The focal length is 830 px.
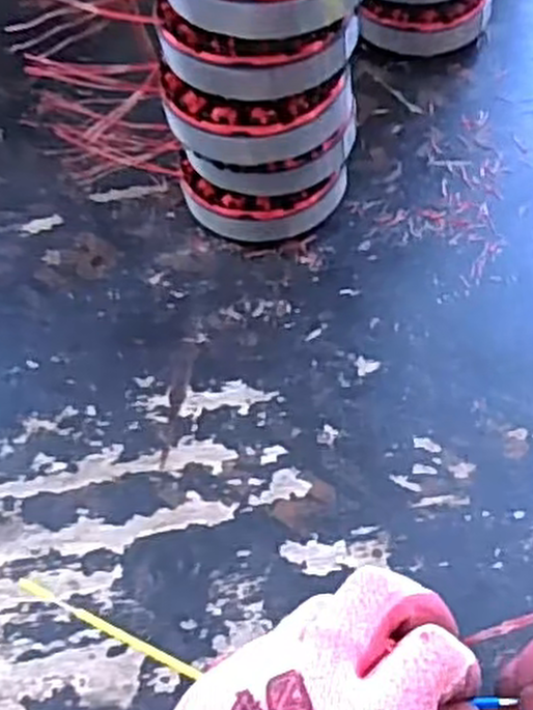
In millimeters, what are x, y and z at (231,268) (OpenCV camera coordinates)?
(-17, -46, 447)

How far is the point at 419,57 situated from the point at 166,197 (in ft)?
0.598

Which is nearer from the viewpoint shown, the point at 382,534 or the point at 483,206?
the point at 382,534

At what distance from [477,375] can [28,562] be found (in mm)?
219

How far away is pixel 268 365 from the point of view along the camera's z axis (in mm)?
413

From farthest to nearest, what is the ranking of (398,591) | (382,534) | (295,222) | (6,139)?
(6,139)
(295,222)
(382,534)
(398,591)

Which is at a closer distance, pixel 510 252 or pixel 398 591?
pixel 398 591

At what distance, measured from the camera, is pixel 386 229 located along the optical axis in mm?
446

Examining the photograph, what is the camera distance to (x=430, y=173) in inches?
18.27

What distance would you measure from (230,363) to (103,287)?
0.084 metres

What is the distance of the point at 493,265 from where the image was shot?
426 mm

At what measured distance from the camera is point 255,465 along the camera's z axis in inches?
15.19

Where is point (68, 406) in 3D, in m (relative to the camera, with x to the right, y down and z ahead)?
(-0.092, 0.025, 0.415)

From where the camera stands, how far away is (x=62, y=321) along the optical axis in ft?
1.448

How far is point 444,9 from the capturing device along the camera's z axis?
0.485 metres

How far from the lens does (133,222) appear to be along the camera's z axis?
1.543 ft

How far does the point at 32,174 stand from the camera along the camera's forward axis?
496 millimetres

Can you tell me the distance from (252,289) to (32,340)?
11.2 centimetres

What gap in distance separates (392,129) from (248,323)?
15.6 centimetres

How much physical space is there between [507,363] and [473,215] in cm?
9.4

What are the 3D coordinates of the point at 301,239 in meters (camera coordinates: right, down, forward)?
(0.020, -0.062, 0.449)

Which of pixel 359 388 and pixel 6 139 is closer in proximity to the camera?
pixel 359 388

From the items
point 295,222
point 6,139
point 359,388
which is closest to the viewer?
point 359,388
